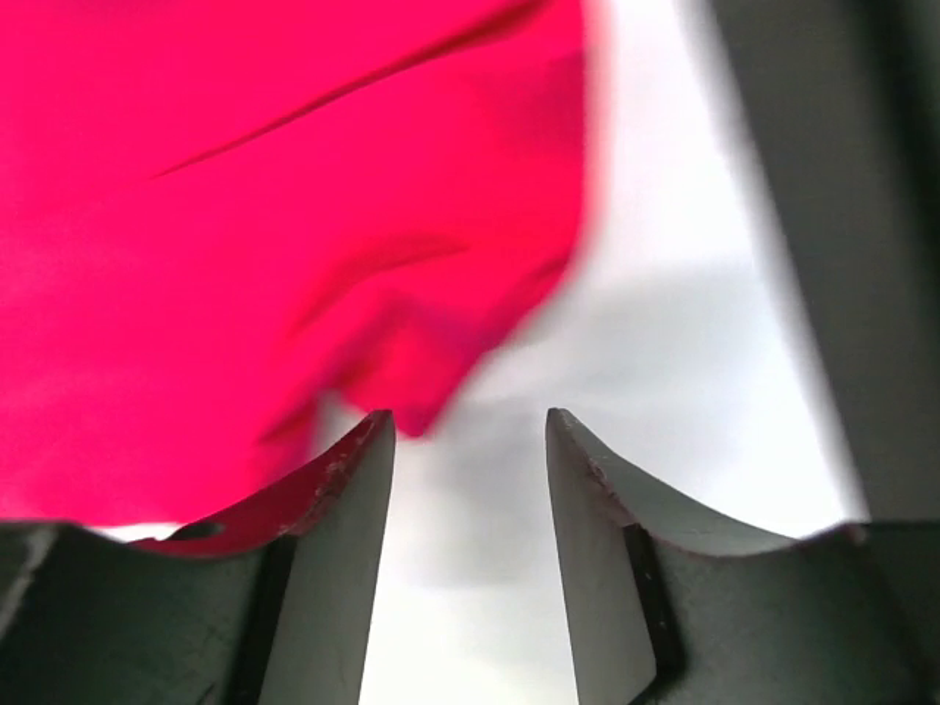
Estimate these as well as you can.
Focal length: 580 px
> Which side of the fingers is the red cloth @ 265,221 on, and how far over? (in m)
Left by 0.064 meters.
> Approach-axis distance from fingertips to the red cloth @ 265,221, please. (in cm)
About 6.6 centimeters.
